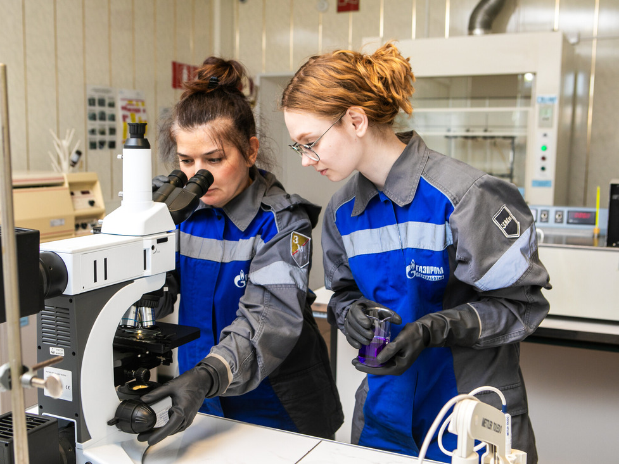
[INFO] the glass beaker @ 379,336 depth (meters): 1.599
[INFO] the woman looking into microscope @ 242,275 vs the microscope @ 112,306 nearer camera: microscope
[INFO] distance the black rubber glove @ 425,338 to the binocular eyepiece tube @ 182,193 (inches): 19.0
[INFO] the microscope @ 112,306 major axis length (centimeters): 53.0
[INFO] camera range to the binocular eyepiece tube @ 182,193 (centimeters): 155.5
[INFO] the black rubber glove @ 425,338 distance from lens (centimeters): 157.5
